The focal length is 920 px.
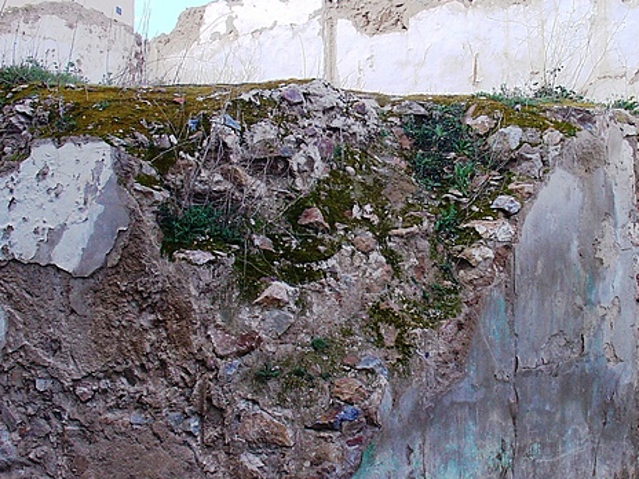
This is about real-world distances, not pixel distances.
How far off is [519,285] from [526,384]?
47cm

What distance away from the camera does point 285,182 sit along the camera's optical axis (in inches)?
164

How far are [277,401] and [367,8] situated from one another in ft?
21.3

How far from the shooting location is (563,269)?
4495mm

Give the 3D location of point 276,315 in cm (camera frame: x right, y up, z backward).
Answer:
(-18, -31, -376)

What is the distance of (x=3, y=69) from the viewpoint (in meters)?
4.96

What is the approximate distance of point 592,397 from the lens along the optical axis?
465 centimetres

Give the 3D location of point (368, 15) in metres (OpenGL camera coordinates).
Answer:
(0.50, 2.29, -9.34)

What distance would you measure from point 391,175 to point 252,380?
131 cm

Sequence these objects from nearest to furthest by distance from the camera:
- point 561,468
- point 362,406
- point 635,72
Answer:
point 362,406 → point 561,468 → point 635,72

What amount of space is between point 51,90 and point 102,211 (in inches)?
35.7

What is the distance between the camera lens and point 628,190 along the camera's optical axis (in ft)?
16.2

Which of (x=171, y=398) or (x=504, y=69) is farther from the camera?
(x=504, y=69)

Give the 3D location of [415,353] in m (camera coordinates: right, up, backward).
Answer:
(0.41, -0.48, -3.87)

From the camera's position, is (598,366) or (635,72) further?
(635,72)

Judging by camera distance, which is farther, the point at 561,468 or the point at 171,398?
the point at 561,468

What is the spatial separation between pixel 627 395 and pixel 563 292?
83 cm

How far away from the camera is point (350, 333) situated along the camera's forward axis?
3839mm

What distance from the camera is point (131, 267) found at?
3.85 metres

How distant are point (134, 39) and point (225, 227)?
7.26 metres

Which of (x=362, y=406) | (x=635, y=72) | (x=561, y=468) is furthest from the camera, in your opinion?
(x=635, y=72)

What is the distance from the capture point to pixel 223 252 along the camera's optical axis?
12.6 feet

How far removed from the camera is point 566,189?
456 cm
